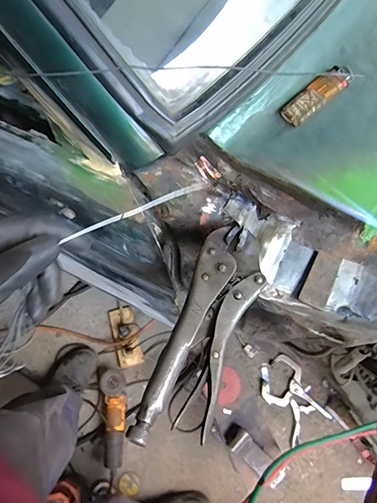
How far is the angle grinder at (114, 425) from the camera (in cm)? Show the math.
Opposite edges: (110, 367), (117, 470)
True span ≈ 32.3 cm
Apparent span = sqrt((117 - 110)^2 + (470 - 367)^2) = 103 px
Focal length ≈ 380 px
Depth = focal length * true span / apparent span = 380 * 32.3 / 103 = 119.2 cm
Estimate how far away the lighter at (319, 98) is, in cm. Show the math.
Opposite edges: (285, 121), (348, 68)
True span ≈ 7.9 cm
Apparent span = sqrt((348 - 285)^2 + (121 - 68)^2) = 82 px
Depth = focal length * true span / apparent span = 380 * 7.9 / 82 = 36.6 cm
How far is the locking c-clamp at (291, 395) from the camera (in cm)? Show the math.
Opposite edges: (280, 353), (292, 447)
True span ≈ 31.6 cm
Apparent span = sqrt((292 - 280)^2 + (447 - 353)^2) = 95 px
Depth = focal length * true span / apparent span = 380 * 31.6 / 95 = 126.4 cm
